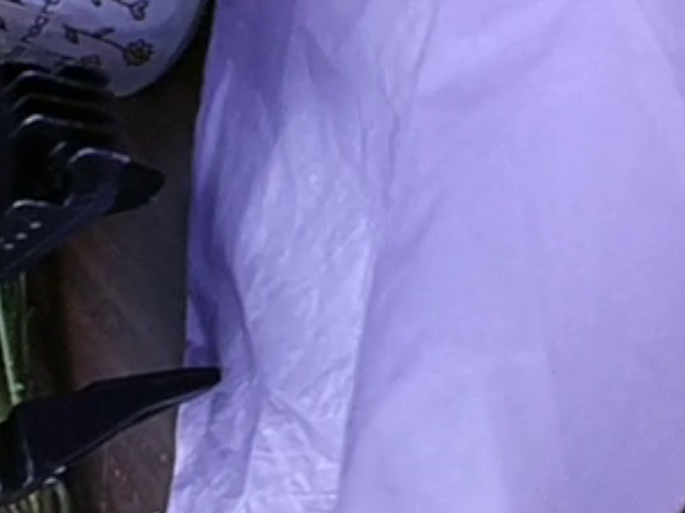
[request] How far from the spot at pixel <5, 5> is the spot at pixel <115, 256> in mm? Digits only.
[reply] 113
[request] ok so the spot at pixel <316, 434> and the spot at pixel <115, 256>, which one is further away from the camera in this shot
[reply] spot at pixel <115, 256>
[request] Quick one: depth of the spot at pixel <5, 5> in mm? Digits only.
[reply] 232
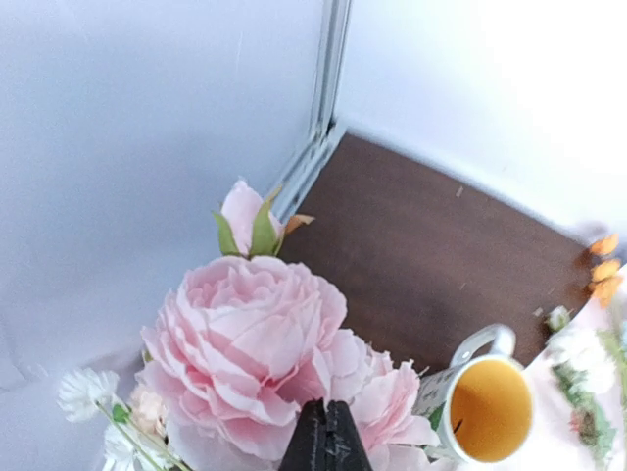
[request] How far from the spot at pixel <429, 359> is the spot at pixel <139, 177> in mm? Digits only.
[reply] 334
[request] ok so the spot at pixel <409, 68> and the spot at pixel <139, 177>, which one is further away from the camera in this shot
[reply] spot at pixel <409, 68>
[request] Quick one: depth of the spot at pixel <429, 359> in mm? Digits only.
[reply] 340
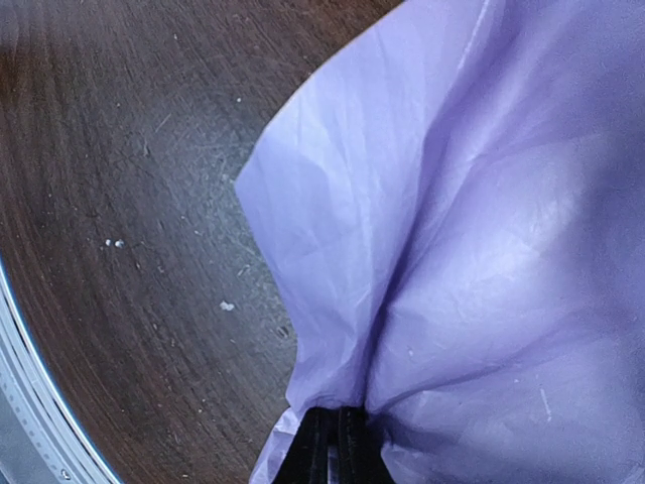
[request] How far from the spot at pixel <353, 34> is the spot at pixel <546, 295> in mm? Digits only.
[reply] 83
[request] ok so the spot at pixel <261, 415> and the spot at pixel <527, 351>, which one is further away from the camera in this shot
[reply] spot at pixel <261, 415>
[request] Quick one: depth of the spot at pixel <303, 65> in mm? Digits only.
[reply] 83
